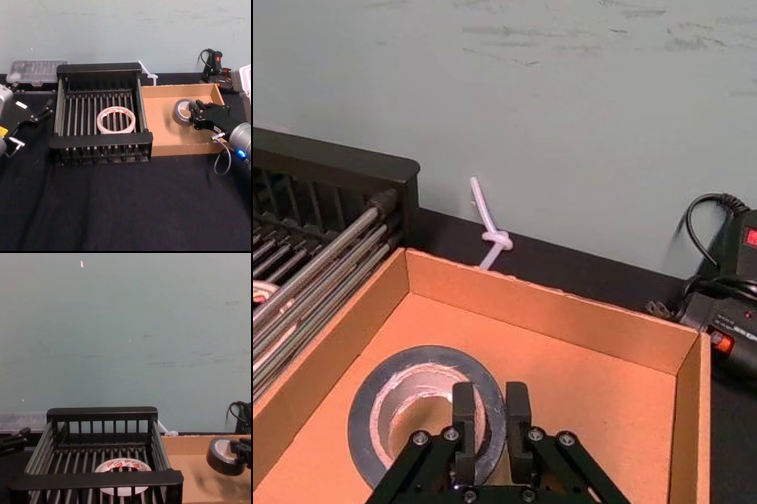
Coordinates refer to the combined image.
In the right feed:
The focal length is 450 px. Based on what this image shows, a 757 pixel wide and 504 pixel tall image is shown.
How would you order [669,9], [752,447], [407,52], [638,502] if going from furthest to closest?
[407,52] > [669,9] > [752,447] > [638,502]

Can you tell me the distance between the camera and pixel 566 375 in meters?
0.280

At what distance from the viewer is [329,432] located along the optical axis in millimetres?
239

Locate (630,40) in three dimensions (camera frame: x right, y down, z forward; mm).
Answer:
(79, -134, 292)

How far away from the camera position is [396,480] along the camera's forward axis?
5.21 inches

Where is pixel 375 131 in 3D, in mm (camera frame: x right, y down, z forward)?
(-120, -110, 407)

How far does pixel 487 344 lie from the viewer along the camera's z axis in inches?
11.65

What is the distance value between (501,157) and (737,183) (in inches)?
6.83

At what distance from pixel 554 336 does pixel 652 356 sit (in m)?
0.062

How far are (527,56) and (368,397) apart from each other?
0.254 m

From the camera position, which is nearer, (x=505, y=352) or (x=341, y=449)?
(x=341, y=449)

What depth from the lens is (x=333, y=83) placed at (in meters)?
0.395

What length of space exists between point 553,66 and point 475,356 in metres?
0.206

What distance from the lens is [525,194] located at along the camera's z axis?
383 millimetres

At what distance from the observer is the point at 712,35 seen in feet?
0.904

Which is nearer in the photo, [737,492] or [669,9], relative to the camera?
[737,492]

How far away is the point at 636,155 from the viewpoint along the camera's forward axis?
13.07 inches
